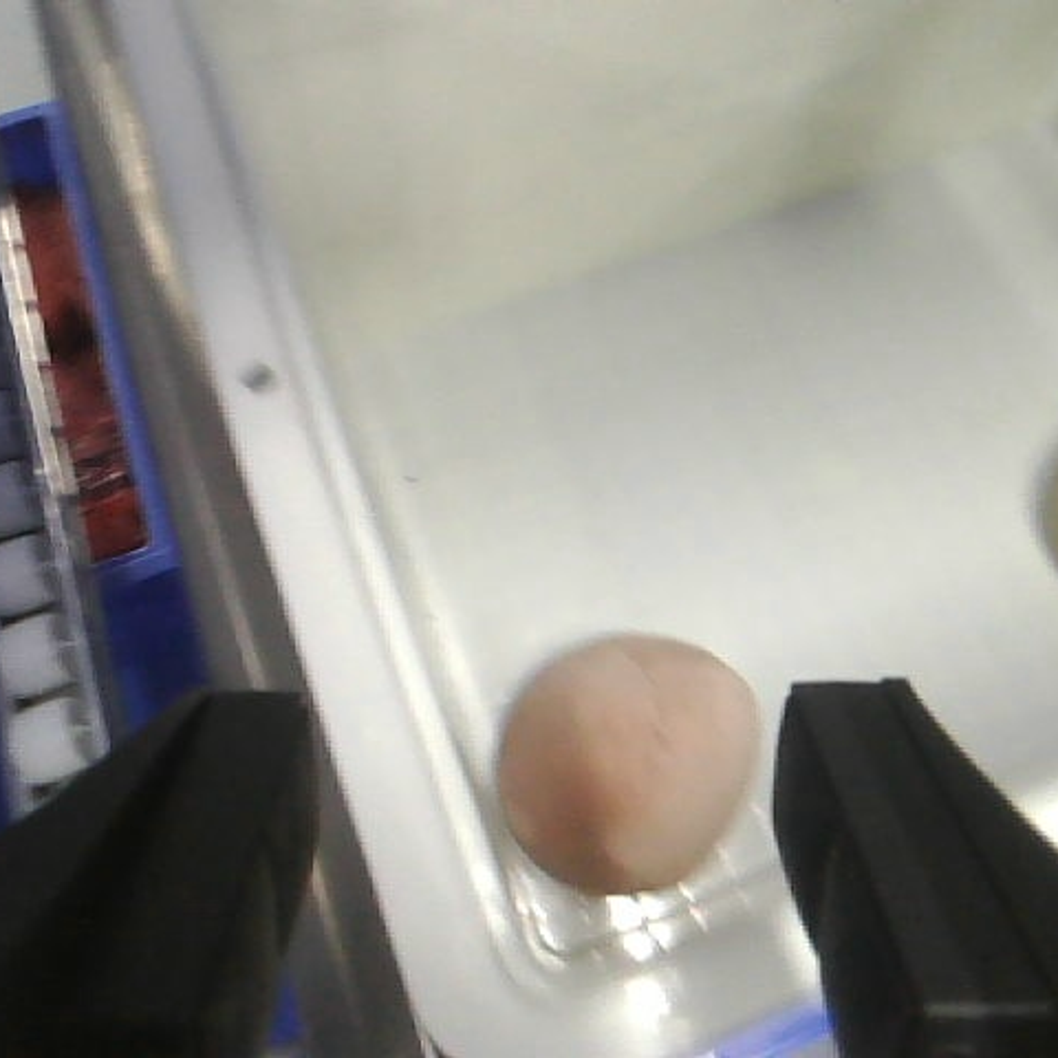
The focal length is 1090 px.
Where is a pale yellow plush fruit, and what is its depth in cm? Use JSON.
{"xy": [627, 759], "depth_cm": 28.9}
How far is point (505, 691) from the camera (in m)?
0.38
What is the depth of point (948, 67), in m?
0.43
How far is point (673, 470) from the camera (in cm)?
42.4
